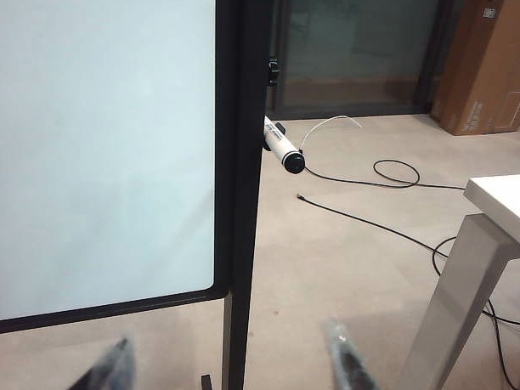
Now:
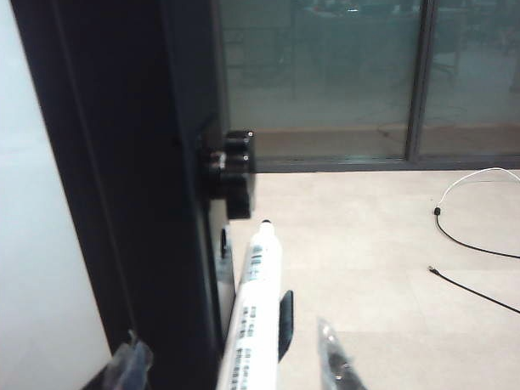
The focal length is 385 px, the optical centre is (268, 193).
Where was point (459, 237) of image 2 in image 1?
[317, 171]
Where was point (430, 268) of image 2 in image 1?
[298, 196]
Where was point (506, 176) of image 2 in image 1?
[350, 122]
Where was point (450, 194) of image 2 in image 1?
[309, 138]
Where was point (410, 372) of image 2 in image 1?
[289, 269]
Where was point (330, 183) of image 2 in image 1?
hidden
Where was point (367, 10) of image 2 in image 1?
out of view
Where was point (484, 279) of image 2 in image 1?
[336, 200]
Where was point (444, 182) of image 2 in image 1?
[304, 129]
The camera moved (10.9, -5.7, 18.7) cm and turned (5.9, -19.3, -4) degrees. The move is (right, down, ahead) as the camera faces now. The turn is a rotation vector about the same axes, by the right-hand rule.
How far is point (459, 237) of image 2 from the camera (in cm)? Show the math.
Match in image 1: (317, 171)
Lens distortion: small
Corrected for the turn = (317, 171) rotated by (-5.9, 19.3, 4) degrees = (461, 220)
Shift in y = 220 - 237 = -17 px
Pixels from centre = 220 - 193 = 27 px
Depth = (focal length · move down - pixels from centre · move ahead) / shift = (385 · (-5.7) - 27 · 18.7) / (-17) = (-2194.5 - 504.9) / (-17) = -2699.4 / (-17) = 158.8 cm
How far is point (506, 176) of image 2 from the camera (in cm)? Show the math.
Match in image 1: (350, 122)
Lens distortion: small
Corrected for the turn = (350, 122) rotated by (-5.9, 19.3, 4) degrees = (504, 167)
Shift in y = 167 - 176 = -9 px, too small to triangulate
Depth ≈ 210.2 cm
